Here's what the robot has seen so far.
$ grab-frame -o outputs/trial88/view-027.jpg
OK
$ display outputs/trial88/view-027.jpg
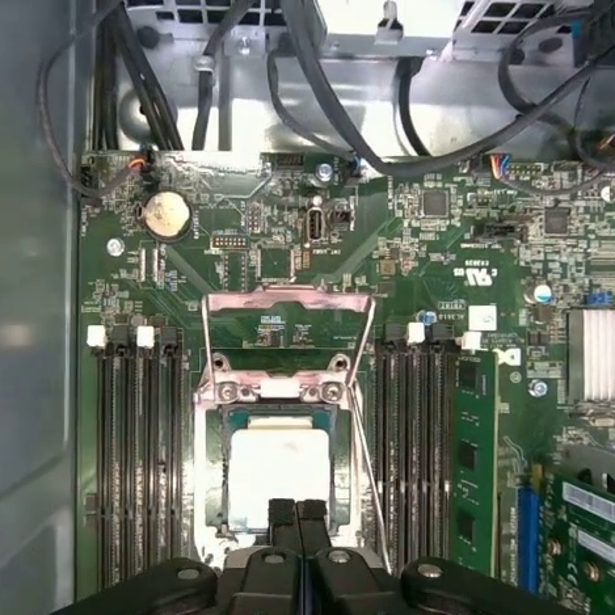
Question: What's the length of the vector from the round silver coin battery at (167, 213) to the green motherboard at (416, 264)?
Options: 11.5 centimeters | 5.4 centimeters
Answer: 11.5 centimeters

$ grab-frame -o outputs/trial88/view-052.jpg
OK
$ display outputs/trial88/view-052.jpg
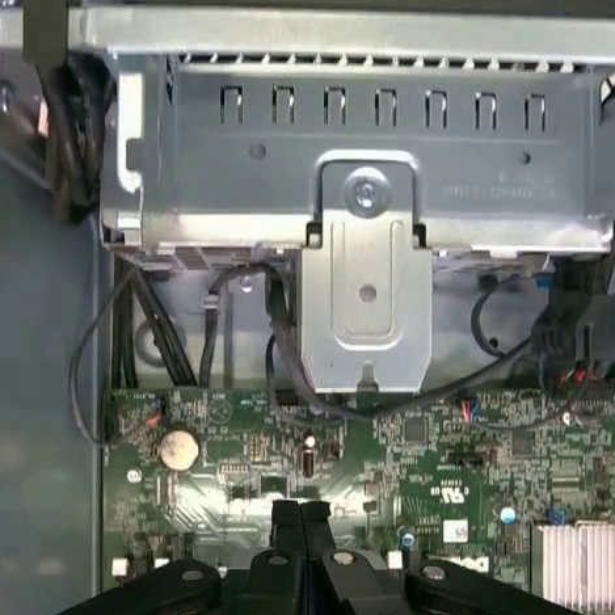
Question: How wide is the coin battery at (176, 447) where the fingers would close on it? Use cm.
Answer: 2.0 centimeters

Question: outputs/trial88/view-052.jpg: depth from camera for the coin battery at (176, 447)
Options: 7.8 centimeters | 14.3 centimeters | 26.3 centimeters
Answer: 26.3 centimeters

